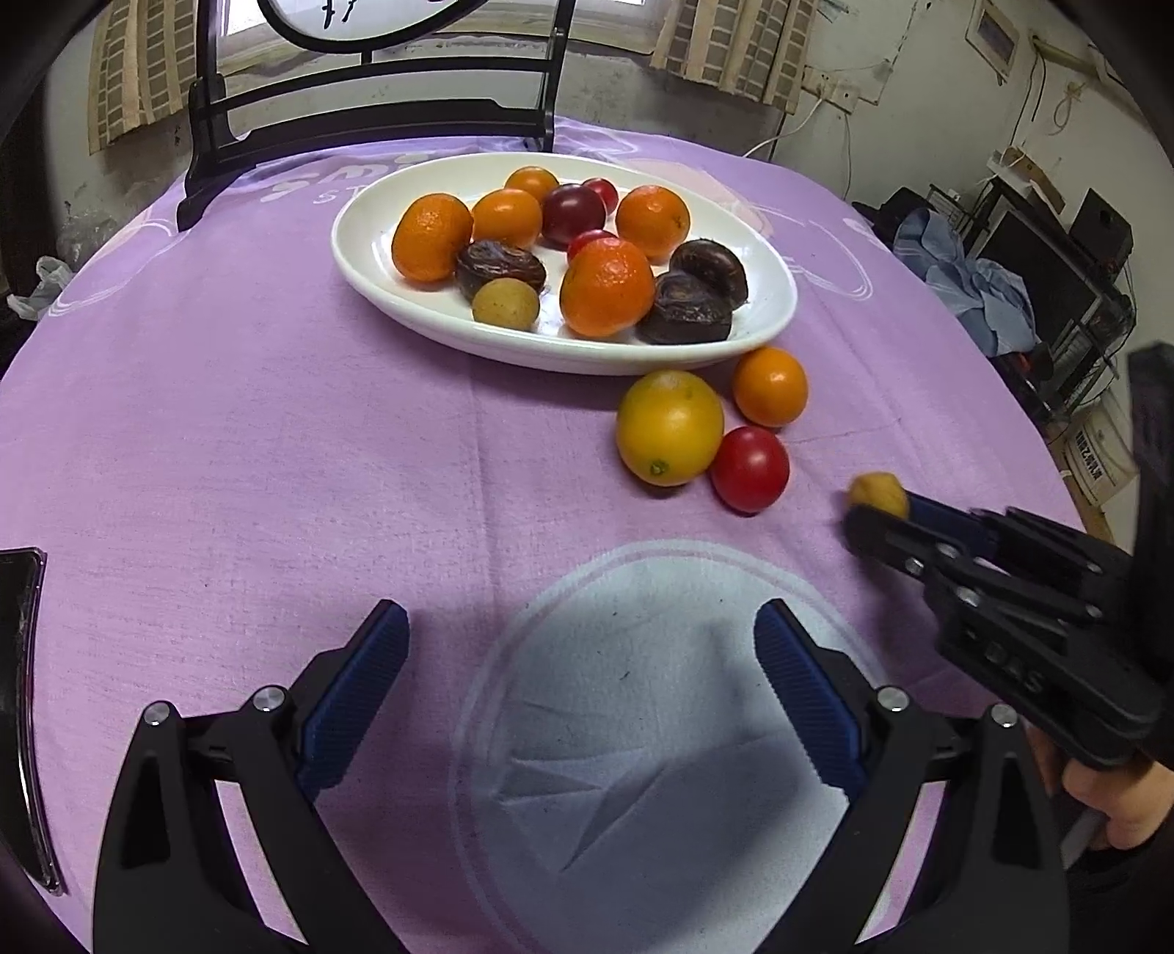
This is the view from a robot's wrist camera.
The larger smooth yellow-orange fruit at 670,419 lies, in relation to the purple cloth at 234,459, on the right side of it in the image.
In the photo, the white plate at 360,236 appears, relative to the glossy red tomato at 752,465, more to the left.
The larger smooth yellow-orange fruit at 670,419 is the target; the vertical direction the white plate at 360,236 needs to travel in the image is down.
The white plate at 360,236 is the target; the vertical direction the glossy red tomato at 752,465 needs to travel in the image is up.
